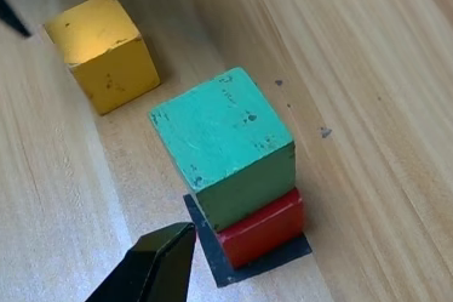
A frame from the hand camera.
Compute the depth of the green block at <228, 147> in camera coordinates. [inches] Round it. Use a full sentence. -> In this image, the depth of the green block at <228, 147> is roughly 7 in.
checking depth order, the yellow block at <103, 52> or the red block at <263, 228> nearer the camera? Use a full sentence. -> Of the red block at <263, 228> and the yellow block at <103, 52>, the one nearer the lens is the red block.
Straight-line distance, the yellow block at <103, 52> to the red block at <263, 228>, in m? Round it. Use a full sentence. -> From the yellow block at <103, 52> to the red block at <263, 228> it is 0.13 m.
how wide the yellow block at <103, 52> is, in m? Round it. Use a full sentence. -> The yellow block at <103, 52> is approximately 0.04 m in width.
